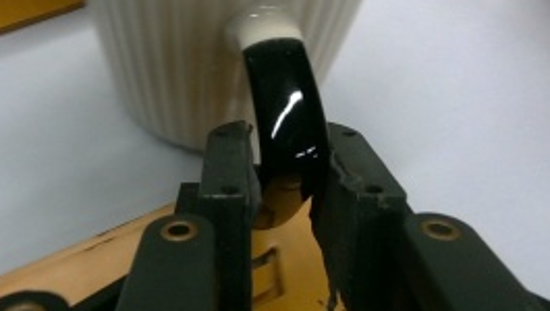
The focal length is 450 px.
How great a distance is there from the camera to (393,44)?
8.10 inches

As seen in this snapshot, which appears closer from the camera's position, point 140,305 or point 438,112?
point 140,305

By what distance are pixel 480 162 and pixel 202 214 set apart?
0.145 meters

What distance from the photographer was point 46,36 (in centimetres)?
18.2

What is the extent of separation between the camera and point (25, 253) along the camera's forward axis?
14.6 cm

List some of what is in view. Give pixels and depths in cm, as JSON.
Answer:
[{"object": "wooden coaster", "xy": [283, 287], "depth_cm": 14.8}, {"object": "ribbed cream mug", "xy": [221, 11], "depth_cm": 9.2}]

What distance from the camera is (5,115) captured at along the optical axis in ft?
0.540

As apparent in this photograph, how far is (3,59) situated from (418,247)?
0.178 metres

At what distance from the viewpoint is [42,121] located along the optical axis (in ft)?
0.544

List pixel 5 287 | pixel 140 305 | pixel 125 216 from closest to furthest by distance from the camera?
pixel 140 305, pixel 5 287, pixel 125 216

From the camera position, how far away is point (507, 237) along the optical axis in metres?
0.173

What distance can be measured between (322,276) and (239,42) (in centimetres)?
9.0

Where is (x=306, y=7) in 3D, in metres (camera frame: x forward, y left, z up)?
(0.102, -0.007, 0.034)

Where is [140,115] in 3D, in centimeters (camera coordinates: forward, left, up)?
(16.1, 4.9, 1.5)

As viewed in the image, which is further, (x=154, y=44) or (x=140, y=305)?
(x=154, y=44)

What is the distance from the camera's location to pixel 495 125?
0.195 metres

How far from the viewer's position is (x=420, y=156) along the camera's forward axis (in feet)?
0.599

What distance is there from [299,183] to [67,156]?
0.109 m
